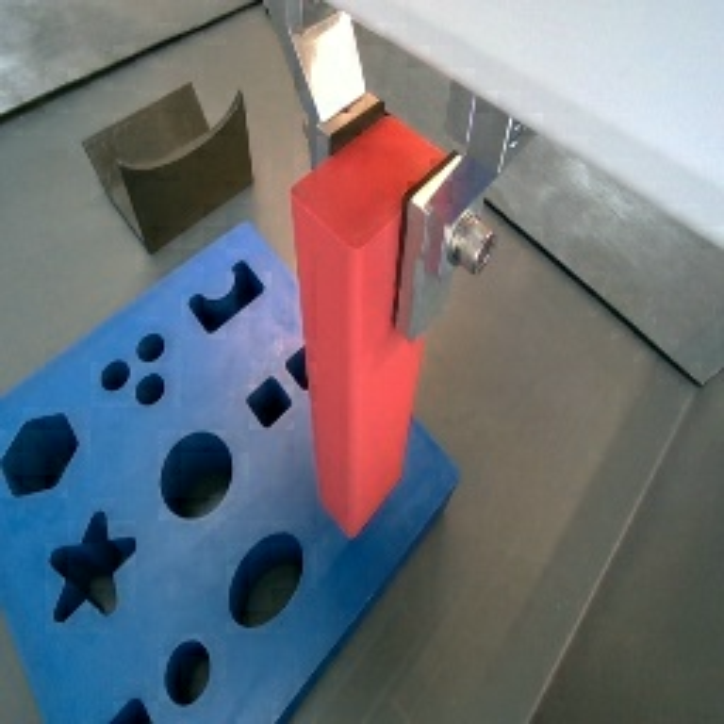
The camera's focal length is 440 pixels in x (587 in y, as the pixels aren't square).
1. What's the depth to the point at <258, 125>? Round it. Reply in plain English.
The point at <258, 125> appears at a camera distance of 49 centimetres.
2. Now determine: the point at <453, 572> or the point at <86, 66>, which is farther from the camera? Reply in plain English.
Of the point at <453, 572> and the point at <86, 66>, the one sitting further away is the point at <86, 66>.
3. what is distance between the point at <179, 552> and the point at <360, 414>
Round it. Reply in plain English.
The estimated distance from the point at <360, 414> to the point at <179, 552> is 15 centimetres.
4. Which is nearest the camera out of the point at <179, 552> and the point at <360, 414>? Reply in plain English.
Of the two, the point at <179, 552> and the point at <360, 414>, the one nearest the camera is the point at <360, 414>.
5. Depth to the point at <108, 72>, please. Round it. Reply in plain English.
The z-distance from the camera to the point at <108, 72> is 52 centimetres.
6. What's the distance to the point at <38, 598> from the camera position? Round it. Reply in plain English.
The range from the camera to the point at <38, 598> is 23 centimetres.
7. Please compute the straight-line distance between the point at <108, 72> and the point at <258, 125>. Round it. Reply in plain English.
The distance separating the point at <108, 72> and the point at <258, 125> is roughly 20 centimetres.
